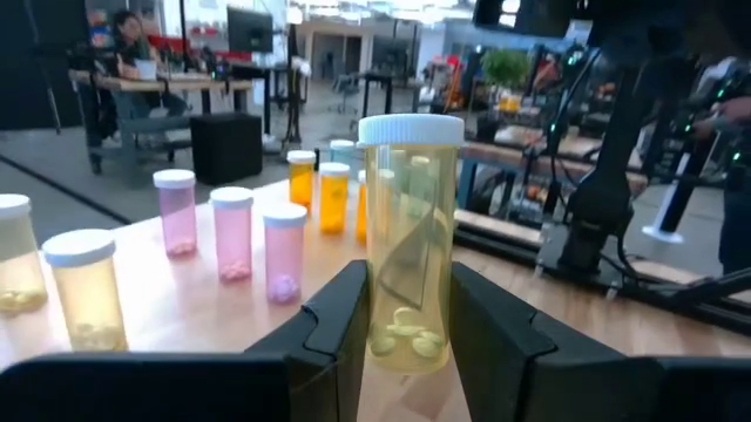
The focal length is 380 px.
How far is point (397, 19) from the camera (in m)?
4.680
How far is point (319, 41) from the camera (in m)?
5.041
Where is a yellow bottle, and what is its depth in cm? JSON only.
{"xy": [408, 239], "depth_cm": 9.4}
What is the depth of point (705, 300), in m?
0.537
